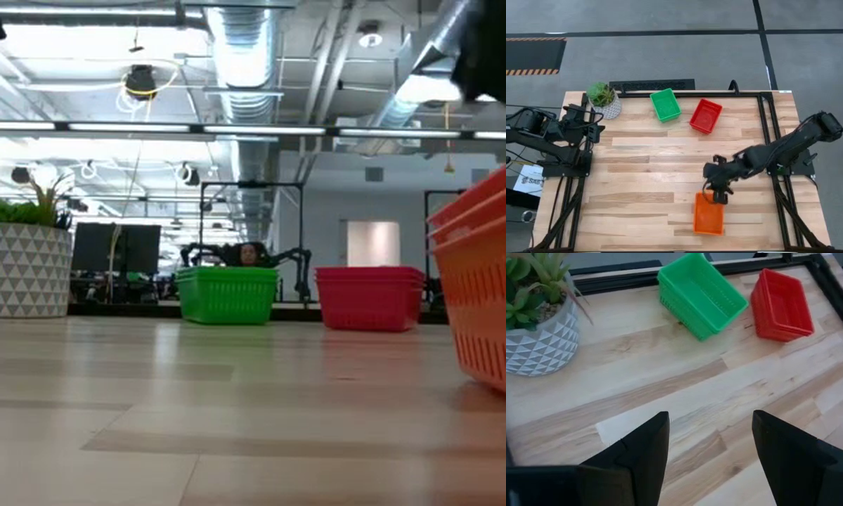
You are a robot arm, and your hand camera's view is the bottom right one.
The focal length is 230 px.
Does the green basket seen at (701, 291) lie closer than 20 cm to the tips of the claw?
no
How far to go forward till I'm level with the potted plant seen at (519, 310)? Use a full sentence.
Along the tool axis, the potted plant seen at (519, 310) sits beyond the tool tip by 0.148 m.
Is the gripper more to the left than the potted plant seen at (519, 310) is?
no
